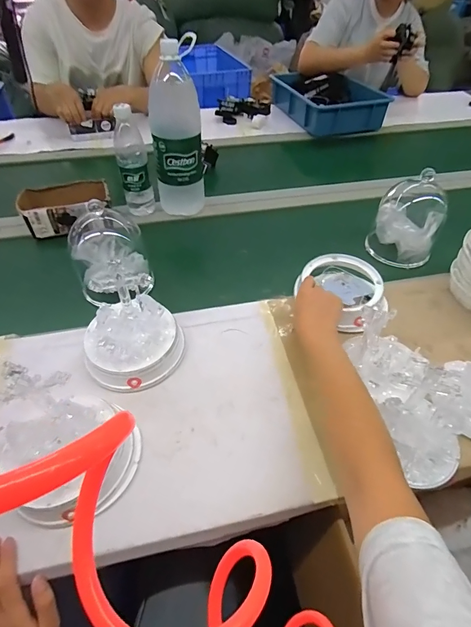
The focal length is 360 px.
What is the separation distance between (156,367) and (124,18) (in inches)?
48.52

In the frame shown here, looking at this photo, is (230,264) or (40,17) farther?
(40,17)

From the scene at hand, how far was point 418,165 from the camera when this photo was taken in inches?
71.94

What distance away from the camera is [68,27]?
3.588 feet

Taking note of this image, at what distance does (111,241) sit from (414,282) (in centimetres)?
57.8

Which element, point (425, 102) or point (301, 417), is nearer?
point (301, 417)

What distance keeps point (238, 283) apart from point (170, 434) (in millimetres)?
443

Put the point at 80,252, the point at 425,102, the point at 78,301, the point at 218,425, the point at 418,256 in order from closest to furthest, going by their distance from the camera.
the point at 218,425
the point at 80,252
the point at 418,256
the point at 78,301
the point at 425,102

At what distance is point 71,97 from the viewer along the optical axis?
1.021 m

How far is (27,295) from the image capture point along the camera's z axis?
0.802 m

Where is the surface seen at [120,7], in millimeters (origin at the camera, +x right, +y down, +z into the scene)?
(-367, -977, 1135)

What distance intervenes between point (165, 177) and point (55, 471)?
2.413 feet

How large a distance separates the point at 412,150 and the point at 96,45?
4.666 feet

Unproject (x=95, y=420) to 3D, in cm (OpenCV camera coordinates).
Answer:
(-16.2, 12.4, 41.3)

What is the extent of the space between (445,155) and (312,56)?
1052 mm

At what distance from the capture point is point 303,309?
53.8 centimetres

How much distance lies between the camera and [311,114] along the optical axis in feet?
3.555

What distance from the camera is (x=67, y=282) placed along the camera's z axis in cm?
80.9

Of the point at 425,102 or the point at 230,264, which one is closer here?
the point at 230,264

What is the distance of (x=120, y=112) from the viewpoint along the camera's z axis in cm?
67.0

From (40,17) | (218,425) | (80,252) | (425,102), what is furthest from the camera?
(425,102)

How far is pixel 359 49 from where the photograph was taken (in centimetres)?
117.8

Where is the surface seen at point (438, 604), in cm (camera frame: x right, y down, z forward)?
(12.4, 17.7, 21.7)
